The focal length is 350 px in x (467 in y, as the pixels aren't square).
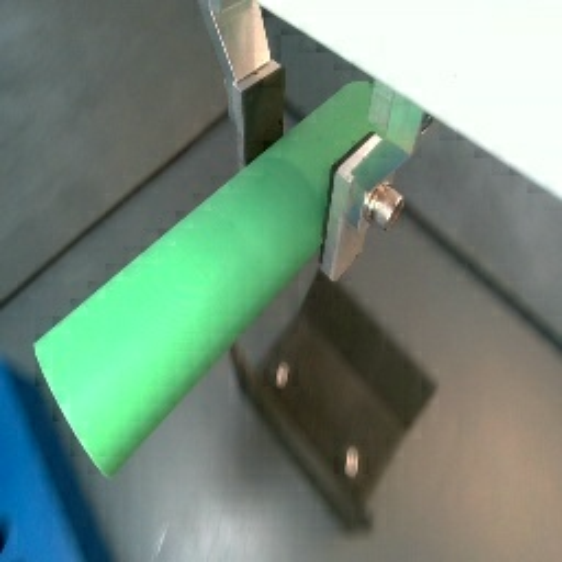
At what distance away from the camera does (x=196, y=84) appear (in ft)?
1.31

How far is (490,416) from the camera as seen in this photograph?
0.29 meters

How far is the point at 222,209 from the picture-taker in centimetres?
12.3

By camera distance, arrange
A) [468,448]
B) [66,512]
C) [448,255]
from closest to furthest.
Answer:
[66,512], [468,448], [448,255]

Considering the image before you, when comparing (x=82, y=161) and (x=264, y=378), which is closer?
(x=264, y=378)

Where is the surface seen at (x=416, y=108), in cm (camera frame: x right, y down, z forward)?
(3.9, -3.6, 9.3)

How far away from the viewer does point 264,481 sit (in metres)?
0.27

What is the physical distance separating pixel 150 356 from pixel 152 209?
302 millimetres

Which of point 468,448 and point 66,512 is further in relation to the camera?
point 468,448

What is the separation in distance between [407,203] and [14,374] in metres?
0.38

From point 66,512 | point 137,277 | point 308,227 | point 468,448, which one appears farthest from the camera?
point 468,448

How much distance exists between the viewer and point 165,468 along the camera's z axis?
0.28 metres

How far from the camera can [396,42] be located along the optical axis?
7.1cm

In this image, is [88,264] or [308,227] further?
[88,264]

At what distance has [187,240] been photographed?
11.5 cm

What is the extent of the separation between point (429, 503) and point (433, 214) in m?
0.20

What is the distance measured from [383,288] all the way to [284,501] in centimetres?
17.3

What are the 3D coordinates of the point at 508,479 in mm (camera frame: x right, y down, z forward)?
(185, 117, 269)

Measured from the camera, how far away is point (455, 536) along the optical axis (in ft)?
0.84

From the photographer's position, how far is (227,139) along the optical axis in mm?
414

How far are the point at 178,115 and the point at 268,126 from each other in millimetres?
285

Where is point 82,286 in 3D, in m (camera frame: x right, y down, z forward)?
(-0.191, 0.002, 0.340)

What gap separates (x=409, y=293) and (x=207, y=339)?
0.887 ft
